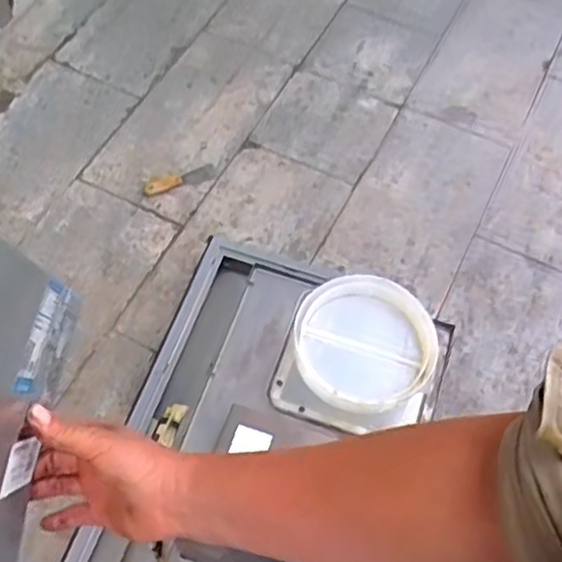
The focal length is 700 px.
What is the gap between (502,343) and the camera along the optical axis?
155.1 cm

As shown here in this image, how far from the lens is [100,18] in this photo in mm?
2280

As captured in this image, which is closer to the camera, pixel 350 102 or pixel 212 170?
pixel 212 170

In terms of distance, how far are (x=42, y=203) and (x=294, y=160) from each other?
2.127 ft

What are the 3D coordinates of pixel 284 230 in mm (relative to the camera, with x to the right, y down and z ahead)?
(9, -122, 1704)

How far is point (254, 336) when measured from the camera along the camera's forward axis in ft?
3.243

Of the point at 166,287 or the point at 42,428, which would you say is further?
the point at 166,287

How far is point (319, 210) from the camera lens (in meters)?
1.751

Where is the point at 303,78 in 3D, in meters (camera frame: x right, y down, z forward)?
(0.067, -0.609, 2.113)

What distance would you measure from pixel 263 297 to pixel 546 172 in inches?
47.28

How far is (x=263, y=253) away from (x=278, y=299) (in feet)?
1.941

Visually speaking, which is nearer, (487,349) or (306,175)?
(487,349)

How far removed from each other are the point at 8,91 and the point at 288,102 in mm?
795

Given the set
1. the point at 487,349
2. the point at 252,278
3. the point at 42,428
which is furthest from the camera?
the point at 487,349

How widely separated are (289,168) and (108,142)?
495 millimetres

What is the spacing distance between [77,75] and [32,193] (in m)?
0.459

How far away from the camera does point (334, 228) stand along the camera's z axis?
1726 millimetres

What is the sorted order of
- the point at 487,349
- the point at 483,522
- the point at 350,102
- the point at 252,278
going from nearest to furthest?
1. the point at 483,522
2. the point at 252,278
3. the point at 487,349
4. the point at 350,102

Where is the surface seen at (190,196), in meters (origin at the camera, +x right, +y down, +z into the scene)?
(-0.226, -0.209, 1.742)

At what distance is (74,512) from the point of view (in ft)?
1.672

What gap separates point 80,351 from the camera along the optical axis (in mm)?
1467

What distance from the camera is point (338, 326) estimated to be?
3.101ft

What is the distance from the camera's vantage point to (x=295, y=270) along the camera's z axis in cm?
160.7
